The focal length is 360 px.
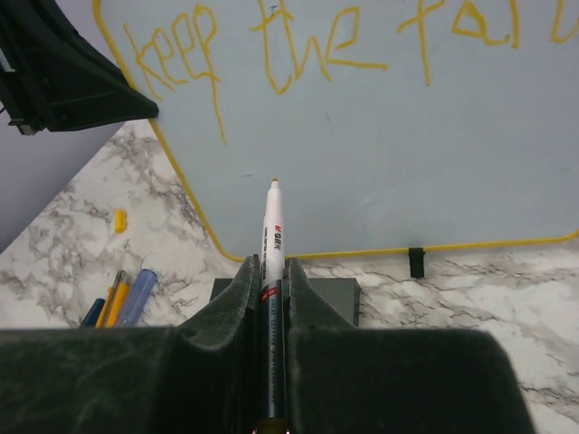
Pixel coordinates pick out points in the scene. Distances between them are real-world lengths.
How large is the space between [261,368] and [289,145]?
23.0 centimetres

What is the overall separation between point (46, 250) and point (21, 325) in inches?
4.96

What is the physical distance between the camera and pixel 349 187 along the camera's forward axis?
1.037 ft

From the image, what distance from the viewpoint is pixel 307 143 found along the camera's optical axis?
0.30m

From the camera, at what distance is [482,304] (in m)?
0.31

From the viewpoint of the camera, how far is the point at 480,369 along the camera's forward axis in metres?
0.03

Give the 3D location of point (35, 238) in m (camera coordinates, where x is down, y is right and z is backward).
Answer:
(0.032, -0.439, -0.600)

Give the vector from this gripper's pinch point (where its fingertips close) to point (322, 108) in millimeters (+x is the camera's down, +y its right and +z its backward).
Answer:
(-105, 29, -125)

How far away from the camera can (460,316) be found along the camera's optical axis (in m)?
0.31

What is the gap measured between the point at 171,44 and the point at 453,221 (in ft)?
0.90

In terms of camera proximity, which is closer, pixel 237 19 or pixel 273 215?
pixel 273 215

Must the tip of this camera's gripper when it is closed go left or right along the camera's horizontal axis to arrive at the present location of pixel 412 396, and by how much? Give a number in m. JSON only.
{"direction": "right", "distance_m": 0.016}

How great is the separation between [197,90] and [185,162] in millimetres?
73

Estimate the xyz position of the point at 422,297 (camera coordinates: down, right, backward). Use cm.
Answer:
(7.3, 12.1, -33.1)

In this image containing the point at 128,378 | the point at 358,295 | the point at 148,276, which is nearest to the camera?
the point at 128,378

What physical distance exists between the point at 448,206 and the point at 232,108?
200 mm

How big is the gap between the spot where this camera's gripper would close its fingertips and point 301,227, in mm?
206

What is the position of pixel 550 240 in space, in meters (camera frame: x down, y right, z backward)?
(0.018, 0.226, -0.307)

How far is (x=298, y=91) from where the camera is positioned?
268 mm

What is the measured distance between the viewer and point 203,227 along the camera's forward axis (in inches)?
18.73

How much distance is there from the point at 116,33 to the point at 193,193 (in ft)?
0.48

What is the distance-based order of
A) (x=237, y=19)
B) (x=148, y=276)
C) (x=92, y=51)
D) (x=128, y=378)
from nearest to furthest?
(x=128, y=378) < (x=237, y=19) < (x=92, y=51) < (x=148, y=276)

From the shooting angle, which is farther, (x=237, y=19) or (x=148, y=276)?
(x=148, y=276)

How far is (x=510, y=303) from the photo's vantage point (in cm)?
30.3

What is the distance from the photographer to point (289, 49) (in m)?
0.25

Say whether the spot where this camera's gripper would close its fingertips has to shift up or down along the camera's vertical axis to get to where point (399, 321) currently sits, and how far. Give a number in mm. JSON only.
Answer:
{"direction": "down", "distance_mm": 75}

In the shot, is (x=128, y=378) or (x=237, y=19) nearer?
(x=128, y=378)
